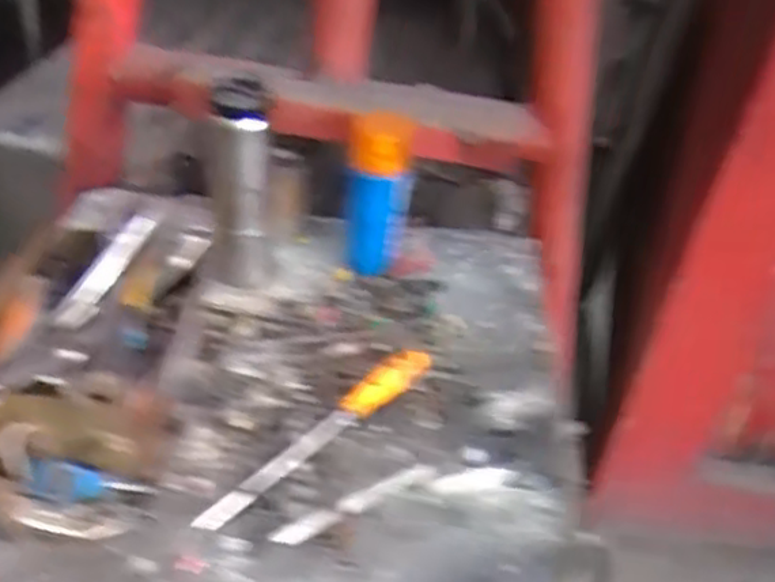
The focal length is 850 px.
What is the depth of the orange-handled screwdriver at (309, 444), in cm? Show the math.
Edge pixels: (201, 529), (423, 352)
True size parallel to the image plane ≈ 28.0 cm
Size in pixels = √((423 - 201)² + (529 - 352)²) = 284 px
Distance = focal length · true size / size in pixels = 850 · 28.0 / 284 = 83.8 cm
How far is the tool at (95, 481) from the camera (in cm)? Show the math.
Edge pixels: (25, 473), (154, 492)
True size parallel to the image plane ≈ 11.5 cm
Size in pixels = √((154 - 25)² + (492 - 473)²) = 130 px
Distance = focal length · true size / size in pixels = 850 · 11.5 / 130 = 75.2 cm
